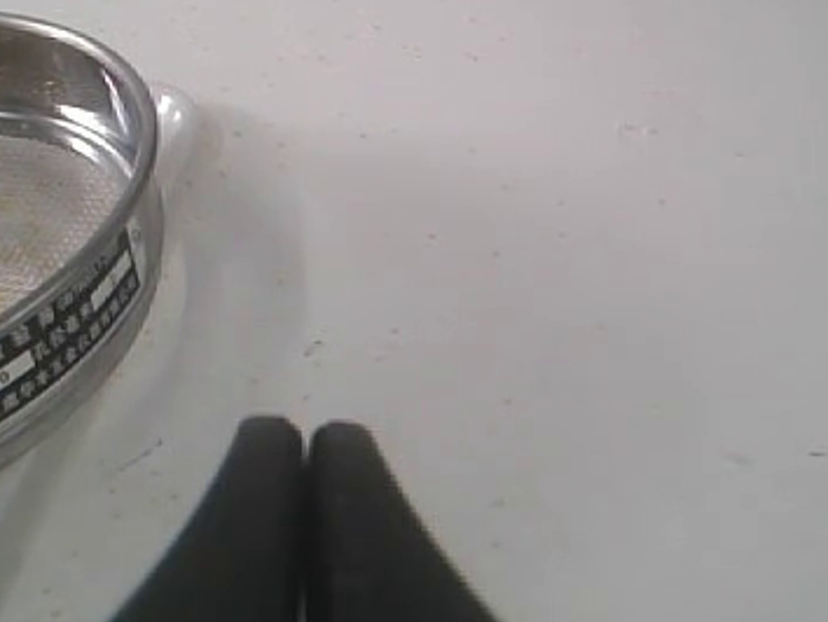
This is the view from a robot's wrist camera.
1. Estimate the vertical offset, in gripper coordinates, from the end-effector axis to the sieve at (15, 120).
Down 5.1 cm.
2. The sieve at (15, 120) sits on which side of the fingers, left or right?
Left.
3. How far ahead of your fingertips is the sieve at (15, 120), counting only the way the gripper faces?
31.4 cm.
